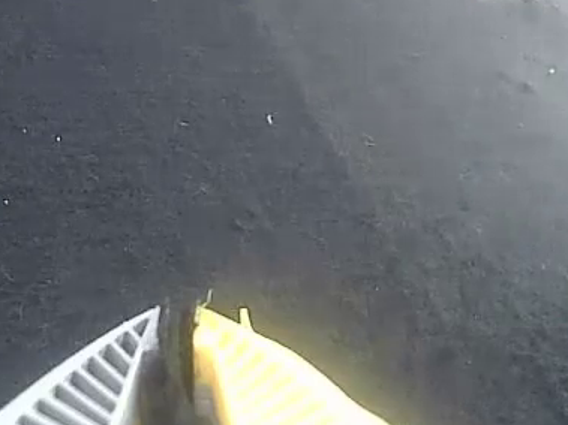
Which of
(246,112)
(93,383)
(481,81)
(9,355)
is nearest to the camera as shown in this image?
(93,383)

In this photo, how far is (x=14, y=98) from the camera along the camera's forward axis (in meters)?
0.267

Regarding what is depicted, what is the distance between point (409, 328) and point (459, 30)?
0.248 metres

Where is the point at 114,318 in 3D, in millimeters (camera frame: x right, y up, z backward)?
(-56, -35, -223)

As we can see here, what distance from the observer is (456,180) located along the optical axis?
34.9cm

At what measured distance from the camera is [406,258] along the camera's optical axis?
300 mm

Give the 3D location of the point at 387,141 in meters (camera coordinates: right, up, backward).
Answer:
(0.052, 0.036, -0.345)

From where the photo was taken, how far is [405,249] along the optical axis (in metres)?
0.303

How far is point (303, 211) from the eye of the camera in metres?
0.289

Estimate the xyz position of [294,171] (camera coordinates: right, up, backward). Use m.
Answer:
(0.005, 0.018, -0.303)

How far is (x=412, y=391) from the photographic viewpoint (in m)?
0.259

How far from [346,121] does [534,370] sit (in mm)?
141

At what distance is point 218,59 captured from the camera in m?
0.334

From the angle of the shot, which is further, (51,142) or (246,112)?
(246,112)

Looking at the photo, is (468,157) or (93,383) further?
(468,157)

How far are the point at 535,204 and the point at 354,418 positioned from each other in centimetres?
29.7

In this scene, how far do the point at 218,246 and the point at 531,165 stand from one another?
0.209 metres

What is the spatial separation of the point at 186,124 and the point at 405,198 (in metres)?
0.108

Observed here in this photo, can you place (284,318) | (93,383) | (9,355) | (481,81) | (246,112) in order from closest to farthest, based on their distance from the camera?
1. (93,383)
2. (9,355)
3. (284,318)
4. (246,112)
5. (481,81)

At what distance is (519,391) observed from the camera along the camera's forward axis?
0.930 feet

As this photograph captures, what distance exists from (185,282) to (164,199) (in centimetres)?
3.8

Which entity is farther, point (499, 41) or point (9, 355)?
point (499, 41)

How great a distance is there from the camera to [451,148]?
0.364 metres
